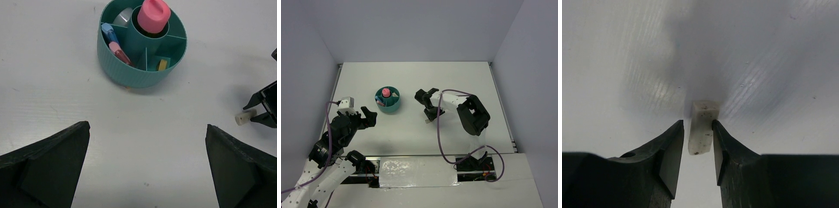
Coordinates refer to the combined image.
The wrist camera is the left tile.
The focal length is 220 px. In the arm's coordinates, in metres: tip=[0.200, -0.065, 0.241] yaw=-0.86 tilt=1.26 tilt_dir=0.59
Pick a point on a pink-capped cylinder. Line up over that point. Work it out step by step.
Pink-capped cylinder: pixel (153, 12)
Where the gripper would land: (105, 160)
Offset right in the picture: about 0.031 m
Offset up in the picture: about 0.185 m
Picture right, in the arm's axes = (cos(yaw), sin(yaw)) = (cos(-0.86), sin(-0.86)) = (0.652, -0.758)
Picture up, in the arm's axes = (-sin(yaw), cos(yaw)) = (0.758, 0.652)
Move = offset right * picture right + offset up * picture up = 0.031 * (0.652, -0.758) + 0.185 * (0.758, 0.652) = (0.160, 0.097) m
New position = tip + move = (0.200, -0.065) + (0.160, 0.097) = (0.360, 0.032) m
Length of the move = sqrt(0.160^2 + 0.097^2) = 0.187 m
Lined up to begin with (within 0.02 m)? 0.187 >= 0.02, so no
